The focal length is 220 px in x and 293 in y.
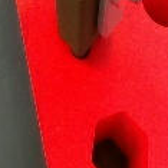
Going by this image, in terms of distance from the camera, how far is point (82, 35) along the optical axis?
12.6 centimetres

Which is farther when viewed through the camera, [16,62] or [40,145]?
[16,62]

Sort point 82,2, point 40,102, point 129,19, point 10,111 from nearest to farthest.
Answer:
point 82,2 → point 40,102 → point 129,19 → point 10,111

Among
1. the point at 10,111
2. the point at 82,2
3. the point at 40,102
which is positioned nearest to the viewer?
the point at 82,2

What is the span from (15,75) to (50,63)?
0.219 ft

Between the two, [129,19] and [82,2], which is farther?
[129,19]

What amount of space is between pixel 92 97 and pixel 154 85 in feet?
0.137

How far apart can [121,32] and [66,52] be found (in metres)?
0.042

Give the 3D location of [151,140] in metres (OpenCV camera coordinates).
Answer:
(0.040, 0.024, 0.139)

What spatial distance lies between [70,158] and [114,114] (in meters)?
0.033

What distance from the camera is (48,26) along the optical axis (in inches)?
6.17

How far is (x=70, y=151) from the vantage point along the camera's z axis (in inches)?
5.16

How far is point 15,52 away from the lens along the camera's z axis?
207mm

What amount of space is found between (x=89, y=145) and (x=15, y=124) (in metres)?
0.081

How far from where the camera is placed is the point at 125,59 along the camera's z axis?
154 mm

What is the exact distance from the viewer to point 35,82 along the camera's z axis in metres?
0.142

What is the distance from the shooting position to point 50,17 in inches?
6.28

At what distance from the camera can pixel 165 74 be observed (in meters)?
0.154

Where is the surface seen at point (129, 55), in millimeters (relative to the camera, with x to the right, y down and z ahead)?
(31, -15, 156)

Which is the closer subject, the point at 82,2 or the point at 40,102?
the point at 82,2

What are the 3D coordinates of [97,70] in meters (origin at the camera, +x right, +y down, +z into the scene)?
(0.008, -0.007, 0.149)

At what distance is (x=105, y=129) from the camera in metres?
0.155
